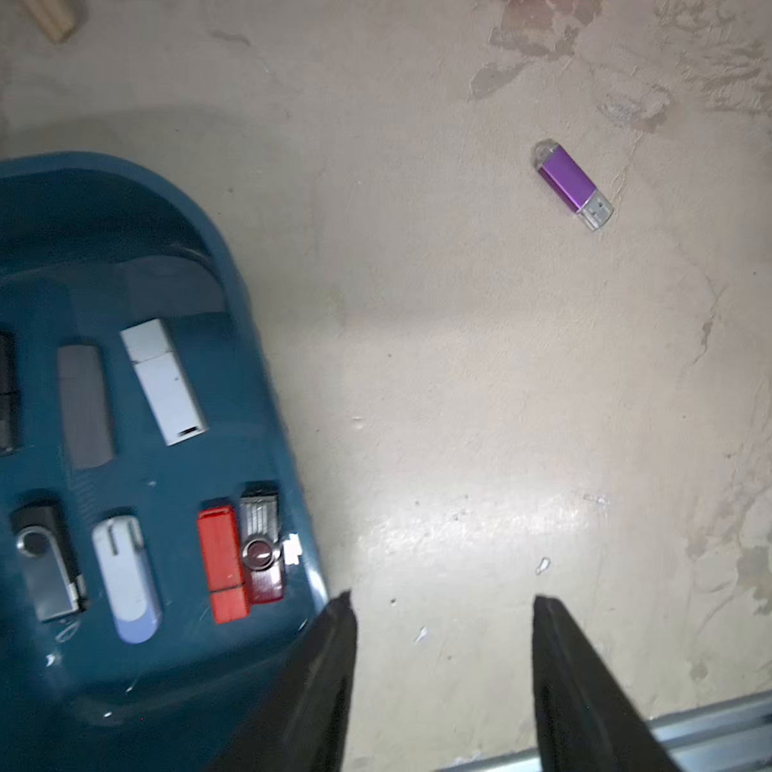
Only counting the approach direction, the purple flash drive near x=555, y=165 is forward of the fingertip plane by 20.6 centimeters.
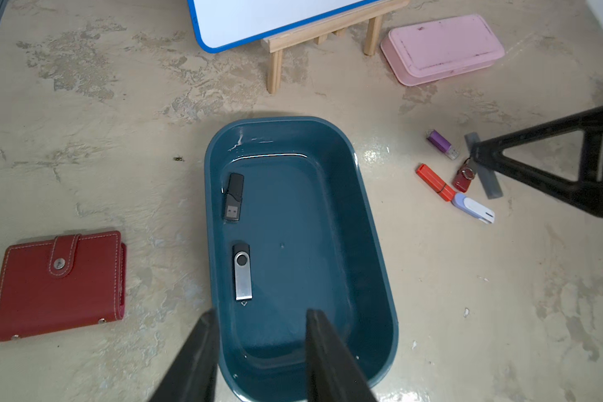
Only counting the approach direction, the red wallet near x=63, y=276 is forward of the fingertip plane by 12.8 centimeters.
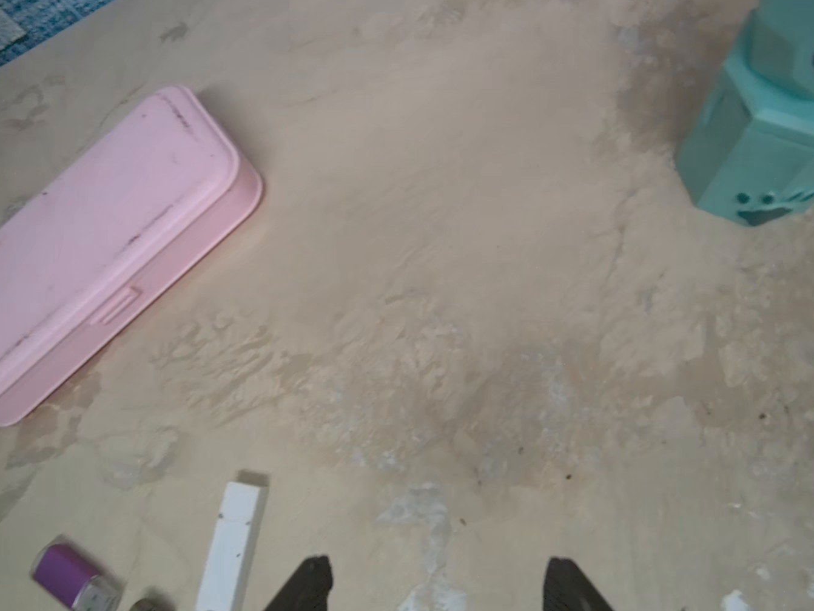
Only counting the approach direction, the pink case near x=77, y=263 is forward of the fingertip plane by 15.2 centimeters.
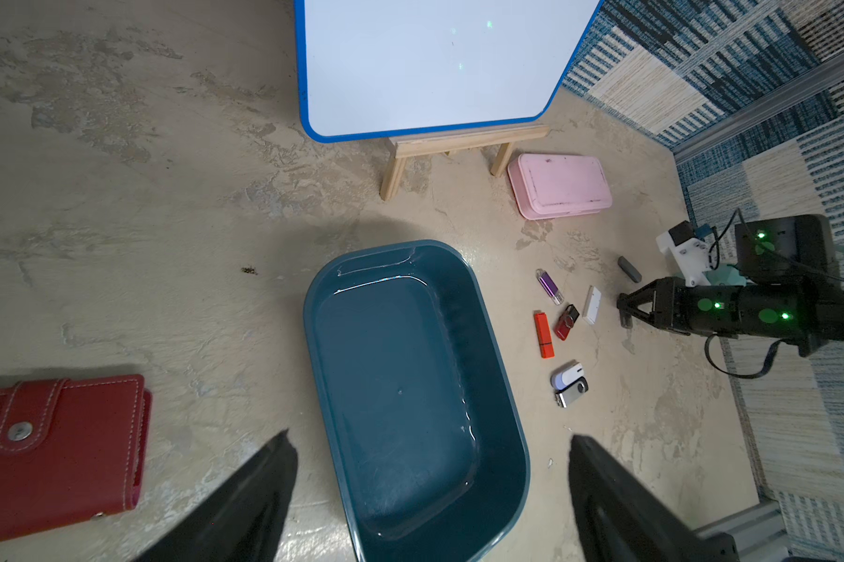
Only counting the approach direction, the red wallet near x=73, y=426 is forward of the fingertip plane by 7.1 centimeters.
